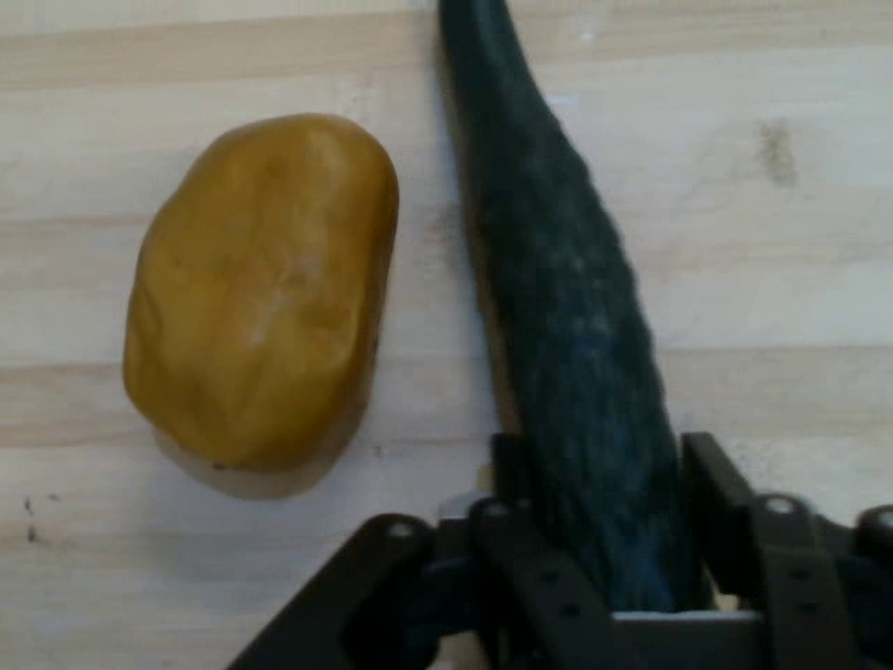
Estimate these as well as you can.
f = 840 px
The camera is 22.1 centimetres above the table.
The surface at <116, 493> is 0.0 centimetres above the table.
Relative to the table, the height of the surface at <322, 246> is 4.8 centimetres.
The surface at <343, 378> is 3.5 centimetres above the table.
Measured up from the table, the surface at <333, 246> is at 4.7 centimetres.
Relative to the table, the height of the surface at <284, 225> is 5.3 centimetres.
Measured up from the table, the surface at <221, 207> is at 5.4 centimetres.
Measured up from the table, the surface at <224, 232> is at 5.4 centimetres.
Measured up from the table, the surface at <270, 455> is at 3.4 centimetres.
